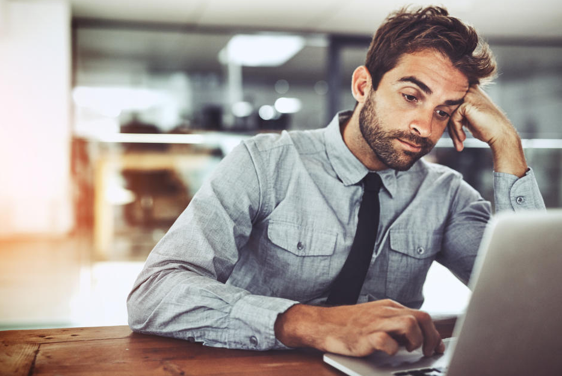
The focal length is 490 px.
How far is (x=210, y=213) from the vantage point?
108 cm

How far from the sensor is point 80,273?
4.11 meters

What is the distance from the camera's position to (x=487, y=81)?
146 centimetres

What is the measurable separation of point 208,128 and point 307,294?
3781 millimetres

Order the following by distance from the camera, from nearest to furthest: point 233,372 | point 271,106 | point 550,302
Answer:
point 550,302, point 233,372, point 271,106

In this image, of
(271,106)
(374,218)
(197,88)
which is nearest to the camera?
(374,218)

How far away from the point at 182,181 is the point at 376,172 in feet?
11.6

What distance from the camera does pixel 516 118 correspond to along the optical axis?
790 cm

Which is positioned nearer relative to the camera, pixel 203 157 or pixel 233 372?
pixel 233 372

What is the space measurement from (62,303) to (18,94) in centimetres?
173

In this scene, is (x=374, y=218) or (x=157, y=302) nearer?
(x=157, y=302)

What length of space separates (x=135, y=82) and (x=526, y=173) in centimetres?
573

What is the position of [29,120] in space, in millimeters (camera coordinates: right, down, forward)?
(-2052, -547, 4006)

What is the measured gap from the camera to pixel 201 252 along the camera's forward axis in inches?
39.6

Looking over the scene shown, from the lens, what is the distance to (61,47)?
4.05 metres

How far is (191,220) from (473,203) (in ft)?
2.72

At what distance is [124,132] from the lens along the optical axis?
4.52m

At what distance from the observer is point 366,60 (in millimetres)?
1432

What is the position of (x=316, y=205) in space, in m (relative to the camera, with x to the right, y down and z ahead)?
(0.09, 0.04, 1.25)

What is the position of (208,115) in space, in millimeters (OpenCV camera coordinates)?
(-804, -798, 5446)

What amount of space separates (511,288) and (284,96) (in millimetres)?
8484

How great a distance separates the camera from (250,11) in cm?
409

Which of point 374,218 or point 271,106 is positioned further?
point 271,106
